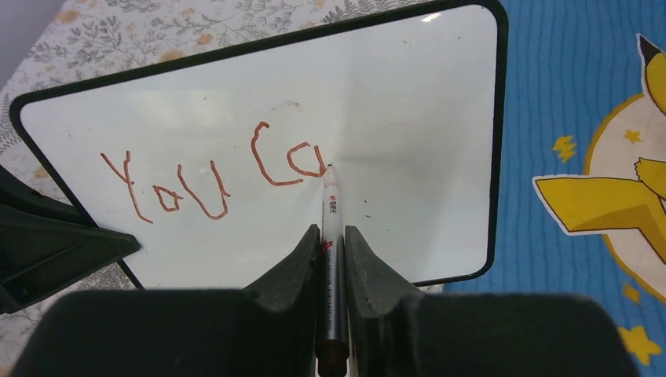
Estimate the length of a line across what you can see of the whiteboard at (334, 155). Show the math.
True size ≈ 29.1 cm
Edges: (66, 192), (500, 133)
Size in pixels = sqrt((500 - 66)^2 + (192 - 133)^2) = 438 px
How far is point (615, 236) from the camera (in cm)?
29.6
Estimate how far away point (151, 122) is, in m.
0.207
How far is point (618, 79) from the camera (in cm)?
34.4
